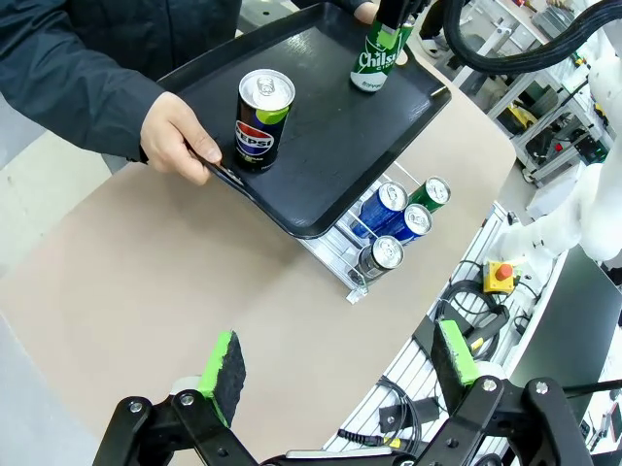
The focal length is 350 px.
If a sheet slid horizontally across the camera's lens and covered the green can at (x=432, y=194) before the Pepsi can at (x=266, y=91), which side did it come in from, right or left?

right

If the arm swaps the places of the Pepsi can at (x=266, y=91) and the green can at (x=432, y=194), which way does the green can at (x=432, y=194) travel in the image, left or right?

left

